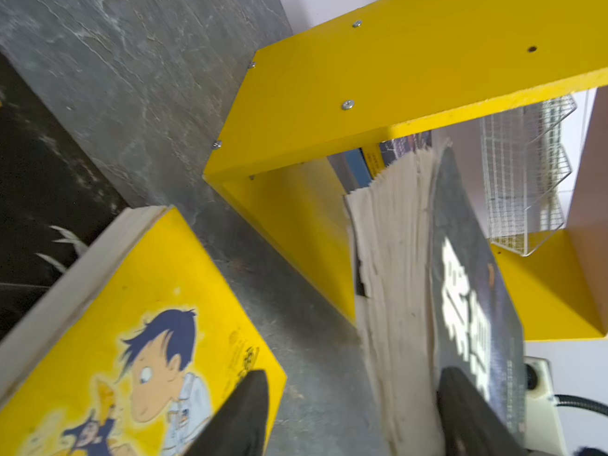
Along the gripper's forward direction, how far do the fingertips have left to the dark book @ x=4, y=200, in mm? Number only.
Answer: 59
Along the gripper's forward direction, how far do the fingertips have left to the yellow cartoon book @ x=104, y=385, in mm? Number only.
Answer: 32
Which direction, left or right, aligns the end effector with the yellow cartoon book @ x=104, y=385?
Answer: left
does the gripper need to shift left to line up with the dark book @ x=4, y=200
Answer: yes
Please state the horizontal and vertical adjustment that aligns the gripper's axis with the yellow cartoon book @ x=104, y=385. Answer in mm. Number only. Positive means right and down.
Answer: (-107, 40)
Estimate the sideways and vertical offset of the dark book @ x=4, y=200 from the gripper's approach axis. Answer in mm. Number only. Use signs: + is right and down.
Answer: (-142, -32)
